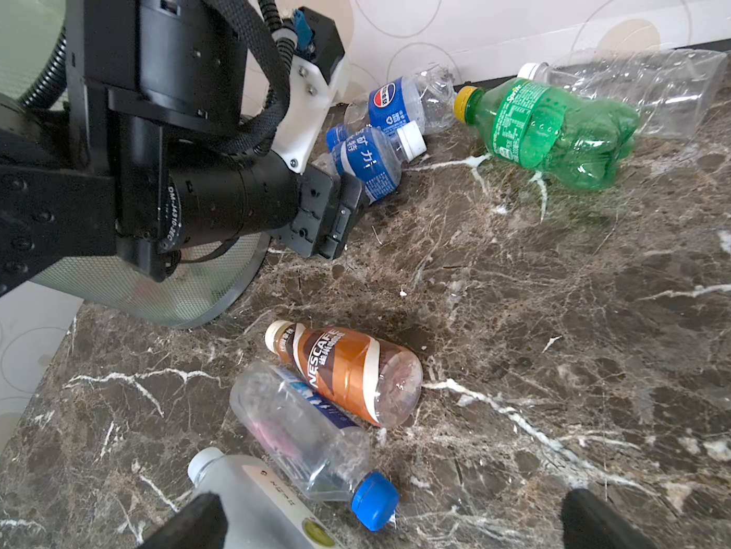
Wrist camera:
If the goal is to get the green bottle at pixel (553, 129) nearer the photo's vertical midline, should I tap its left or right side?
right
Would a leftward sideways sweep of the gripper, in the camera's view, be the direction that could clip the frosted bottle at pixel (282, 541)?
yes
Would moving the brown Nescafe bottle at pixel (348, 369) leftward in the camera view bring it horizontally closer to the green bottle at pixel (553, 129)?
no
